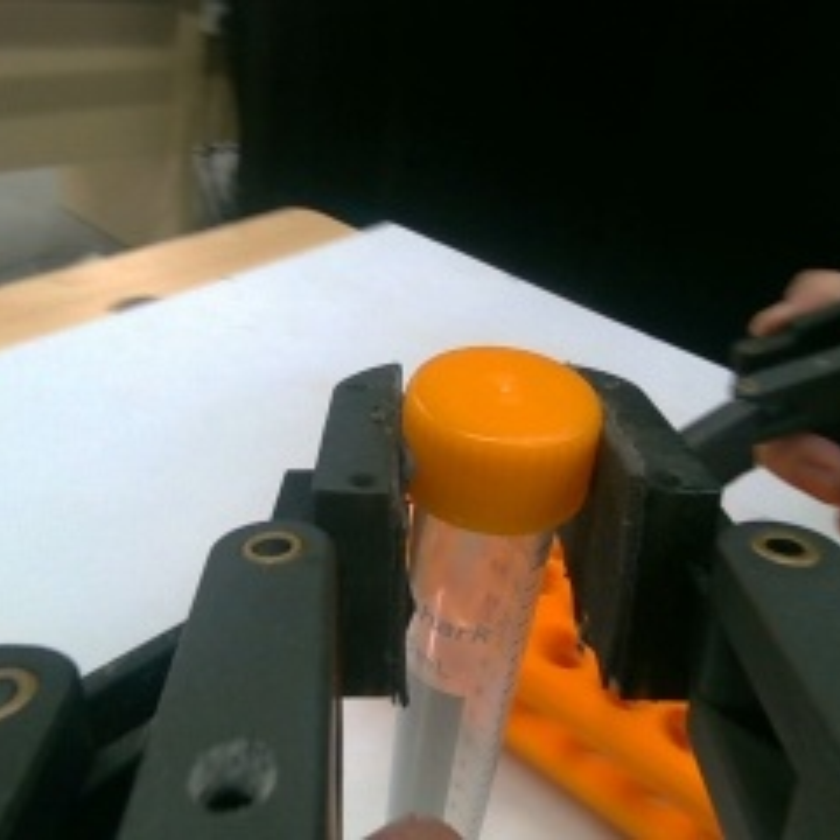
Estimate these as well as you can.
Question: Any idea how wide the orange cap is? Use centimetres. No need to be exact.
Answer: It's about 2 centimetres across.

